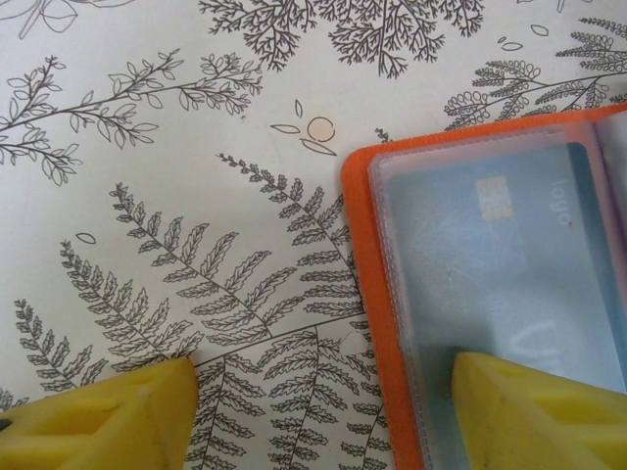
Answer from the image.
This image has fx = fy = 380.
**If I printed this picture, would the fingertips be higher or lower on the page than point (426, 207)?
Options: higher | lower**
lower

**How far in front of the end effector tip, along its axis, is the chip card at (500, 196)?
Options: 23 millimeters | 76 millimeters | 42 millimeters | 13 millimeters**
23 millimeters

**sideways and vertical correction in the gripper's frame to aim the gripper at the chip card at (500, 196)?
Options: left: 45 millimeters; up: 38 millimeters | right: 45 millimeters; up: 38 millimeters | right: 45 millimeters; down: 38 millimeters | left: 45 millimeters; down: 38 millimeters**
right: 45 millimeters; up: 38 millimeters

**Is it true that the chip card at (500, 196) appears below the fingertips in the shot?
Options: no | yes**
no

